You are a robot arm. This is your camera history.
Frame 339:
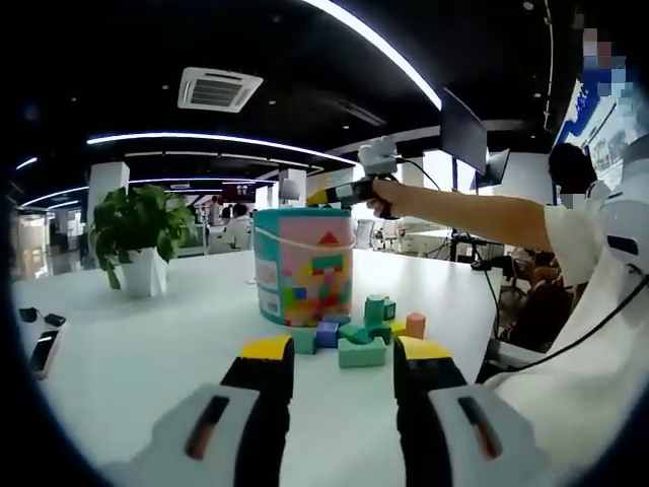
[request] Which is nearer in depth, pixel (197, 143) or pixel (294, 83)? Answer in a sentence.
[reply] Pixel (294, 83) is the nearer one.
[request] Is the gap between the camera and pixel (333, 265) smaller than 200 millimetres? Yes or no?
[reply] No.
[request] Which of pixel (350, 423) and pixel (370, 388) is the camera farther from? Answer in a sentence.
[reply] That's pixel (370, 388).
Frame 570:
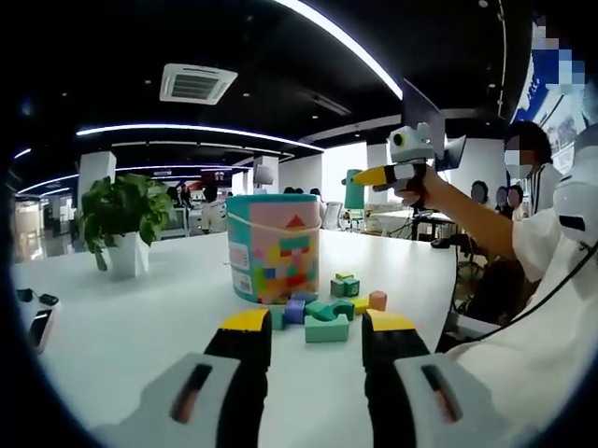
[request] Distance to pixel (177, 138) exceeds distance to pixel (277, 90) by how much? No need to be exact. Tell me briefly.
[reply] 1060 millimetres, approximately.
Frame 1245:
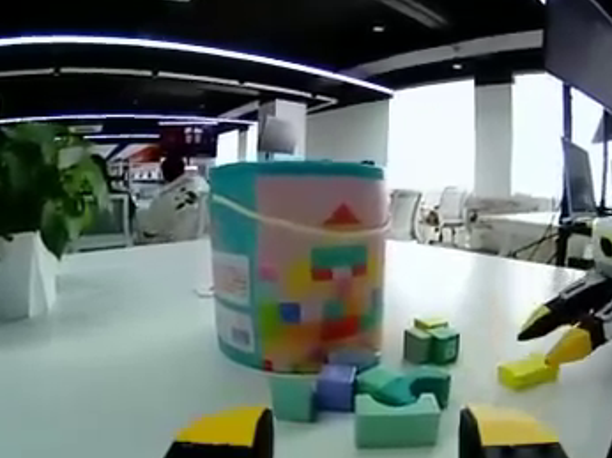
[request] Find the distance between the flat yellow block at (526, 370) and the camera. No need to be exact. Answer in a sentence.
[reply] The depth is 288 millimetres.
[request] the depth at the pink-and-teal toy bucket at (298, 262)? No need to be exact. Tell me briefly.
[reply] 332 millimetres.
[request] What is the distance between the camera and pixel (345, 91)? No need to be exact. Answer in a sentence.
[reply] The camera is 5836 millimetres from pixel (345, 91).
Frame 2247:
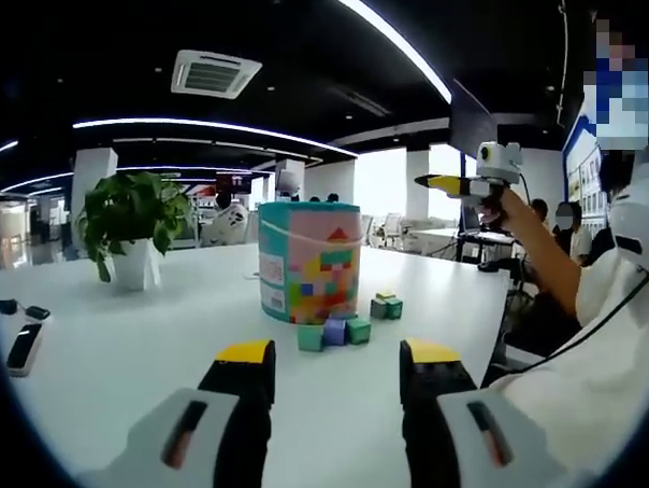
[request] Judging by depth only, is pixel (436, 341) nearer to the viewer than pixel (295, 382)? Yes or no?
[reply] No.
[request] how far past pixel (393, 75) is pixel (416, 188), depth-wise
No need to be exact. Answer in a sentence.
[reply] That's about 2281 millimetres.
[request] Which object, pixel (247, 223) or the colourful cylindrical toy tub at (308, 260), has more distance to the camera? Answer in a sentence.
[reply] Pixel (247, 223) lies farther out.
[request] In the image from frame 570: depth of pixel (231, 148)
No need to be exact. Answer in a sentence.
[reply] I'd say 5273 millimetres.
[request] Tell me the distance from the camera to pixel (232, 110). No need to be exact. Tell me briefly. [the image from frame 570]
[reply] Depth: 3162 millimetres.
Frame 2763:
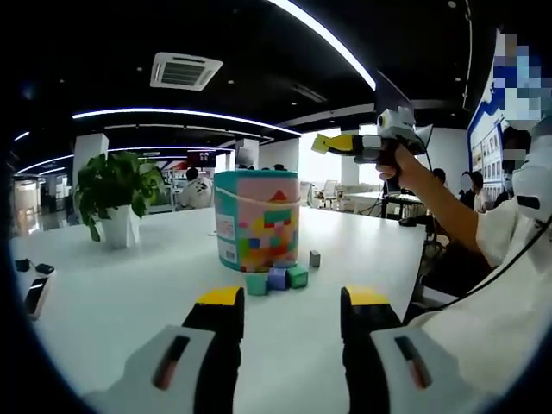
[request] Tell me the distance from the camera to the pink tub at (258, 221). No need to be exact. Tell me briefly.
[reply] Roughly 335 millimetres from the viewpoint.
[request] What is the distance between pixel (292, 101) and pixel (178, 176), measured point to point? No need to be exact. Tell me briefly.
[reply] Around 4319 millimetres, point to point.
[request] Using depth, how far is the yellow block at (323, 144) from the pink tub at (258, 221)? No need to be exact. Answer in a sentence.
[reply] They're about 182 millimetres apart.
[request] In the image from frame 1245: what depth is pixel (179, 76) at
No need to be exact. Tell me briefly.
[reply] About 4977 millimetres from the camera.
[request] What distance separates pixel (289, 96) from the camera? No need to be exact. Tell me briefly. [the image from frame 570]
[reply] 2995 millimetres, roughly.
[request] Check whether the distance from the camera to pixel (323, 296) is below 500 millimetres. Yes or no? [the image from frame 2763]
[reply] Yes.
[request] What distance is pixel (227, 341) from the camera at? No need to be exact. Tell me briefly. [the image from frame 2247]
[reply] About 295 millimetres from the camera.
